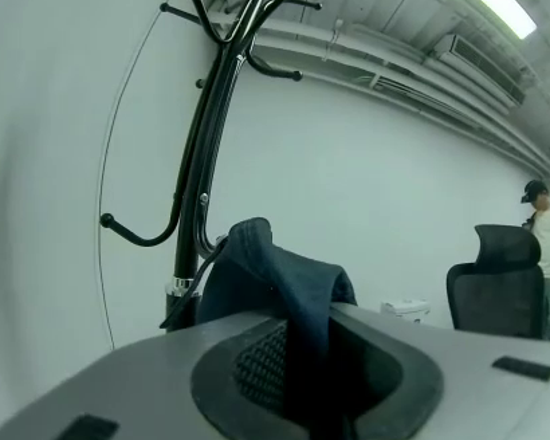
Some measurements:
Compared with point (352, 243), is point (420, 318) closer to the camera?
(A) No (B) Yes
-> (B) Yes
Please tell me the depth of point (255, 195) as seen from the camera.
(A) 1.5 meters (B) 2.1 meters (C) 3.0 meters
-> (A) 1.5 meters
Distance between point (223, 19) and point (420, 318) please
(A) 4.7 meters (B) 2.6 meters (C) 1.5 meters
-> (B) 2.6 meters
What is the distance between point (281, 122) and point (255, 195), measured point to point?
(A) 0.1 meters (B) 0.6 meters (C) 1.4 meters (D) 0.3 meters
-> (B) 0.6 meters
